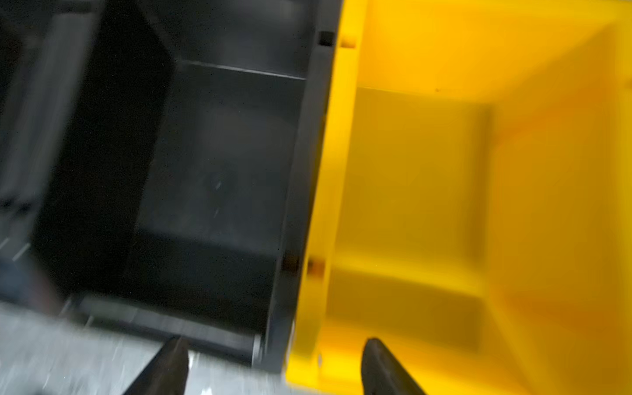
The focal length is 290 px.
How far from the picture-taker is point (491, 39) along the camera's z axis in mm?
148

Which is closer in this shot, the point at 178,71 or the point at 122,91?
the point at 122,91

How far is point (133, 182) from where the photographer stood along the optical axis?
0.551 ft

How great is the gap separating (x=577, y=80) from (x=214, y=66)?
19.8cm

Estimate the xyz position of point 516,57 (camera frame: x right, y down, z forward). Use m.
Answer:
(0.097, -0.065, 0.157)

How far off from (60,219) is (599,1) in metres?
0.246

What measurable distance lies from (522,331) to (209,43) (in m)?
0.225

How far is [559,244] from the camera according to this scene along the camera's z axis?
0.475 ft

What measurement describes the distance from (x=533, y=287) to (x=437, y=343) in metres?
0.058

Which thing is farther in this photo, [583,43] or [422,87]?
[422,87]

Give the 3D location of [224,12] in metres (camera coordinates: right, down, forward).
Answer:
(-0.050, -0.094, 0.149)

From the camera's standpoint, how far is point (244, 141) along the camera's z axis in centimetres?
19.2

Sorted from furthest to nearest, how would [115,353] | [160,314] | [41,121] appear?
[115,353] > [160,314] > [41,121]

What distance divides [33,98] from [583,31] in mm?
240

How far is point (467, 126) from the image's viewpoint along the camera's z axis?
8.00 inches

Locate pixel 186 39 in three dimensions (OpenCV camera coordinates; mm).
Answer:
(-83, -95, 173)

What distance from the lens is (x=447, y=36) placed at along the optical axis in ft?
0.487

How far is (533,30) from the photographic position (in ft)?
0.465

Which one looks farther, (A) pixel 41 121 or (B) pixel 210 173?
(B) pixel 210 173

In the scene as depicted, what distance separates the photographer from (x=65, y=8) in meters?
0.117

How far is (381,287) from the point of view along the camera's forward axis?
0.186m

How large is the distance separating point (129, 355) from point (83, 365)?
30 millimetres

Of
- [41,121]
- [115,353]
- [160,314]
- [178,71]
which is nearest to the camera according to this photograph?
[41,121]
